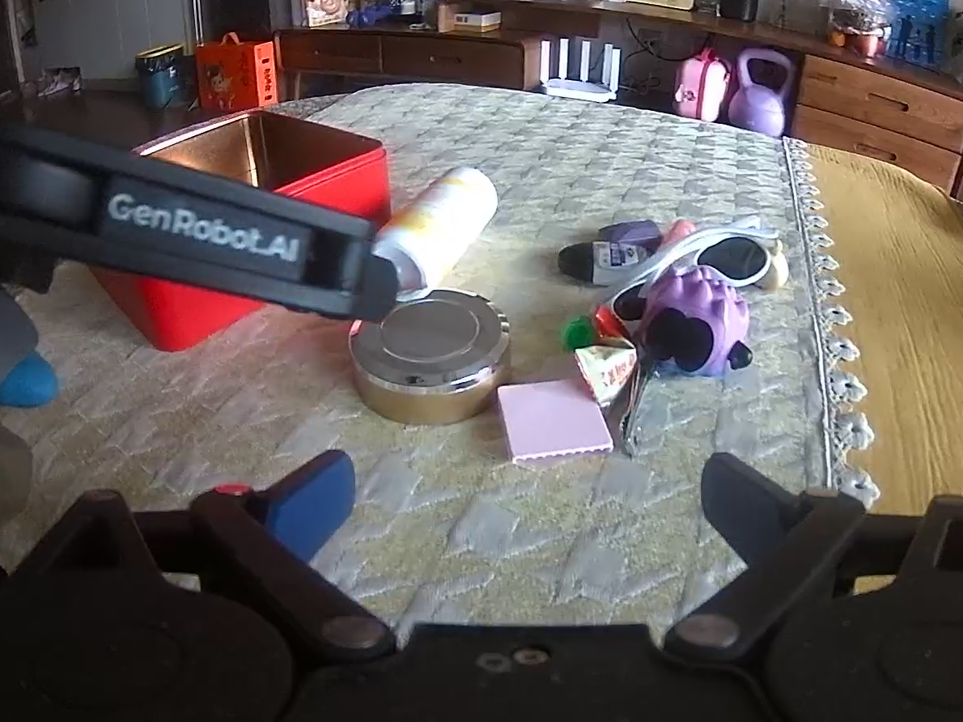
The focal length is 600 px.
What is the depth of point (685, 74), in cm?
158.8
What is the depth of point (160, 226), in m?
0.082
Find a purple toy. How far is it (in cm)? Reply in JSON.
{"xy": [696, 329], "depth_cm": 26.4}
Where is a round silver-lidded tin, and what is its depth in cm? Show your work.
Pixel: (429, 361)
Endpoints: (352, 367), (508, 349)
Span in the image = sqrt((508 - 352)^2 + (367 - 349)^2) = 157 px
Actual span ≈ 6.9 cm
Depth = focal length * actual span / span in the image = 600 * 6.9 / 157 = 26.4 cm
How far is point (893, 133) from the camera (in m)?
1.360
